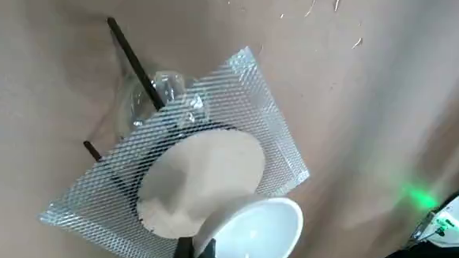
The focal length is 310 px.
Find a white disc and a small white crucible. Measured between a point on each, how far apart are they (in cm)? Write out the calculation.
White disc: pixel (196, 173), depth ≈ 17.5 cm
Small white crucible: pixel (258, 229), depth ≈ 16.7 cm
Offset across the image ≈ 4.6 cm
Depth offset = 17.5 − 16.7 = 0.8 cm
Total distance = √(offset across the image² + depth offset²) = √(4.6² + 0.8²) = 4.7 cm
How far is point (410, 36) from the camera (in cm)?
39.9
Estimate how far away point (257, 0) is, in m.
0.27
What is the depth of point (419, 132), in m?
0.59
